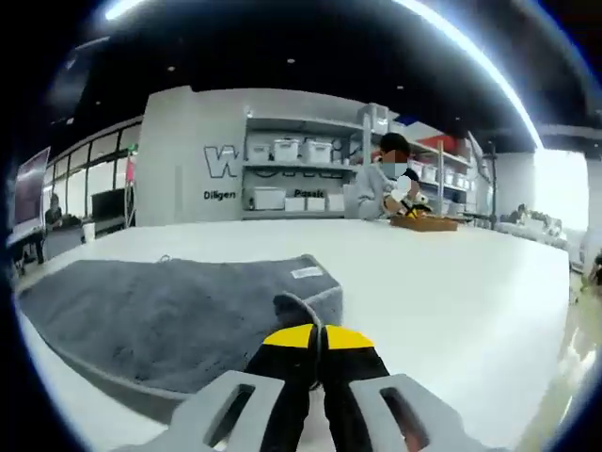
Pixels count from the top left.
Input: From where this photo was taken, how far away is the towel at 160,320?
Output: 16.4 centimetres.
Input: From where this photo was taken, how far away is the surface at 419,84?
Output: 202.7 centimetres.
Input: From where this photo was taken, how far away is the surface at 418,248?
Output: 53.6 centimetres.
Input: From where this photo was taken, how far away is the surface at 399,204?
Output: 93.3 centimetres.
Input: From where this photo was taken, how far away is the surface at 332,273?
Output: 35.7 centimetres.
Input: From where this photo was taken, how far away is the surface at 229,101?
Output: 226.9 centimetres.
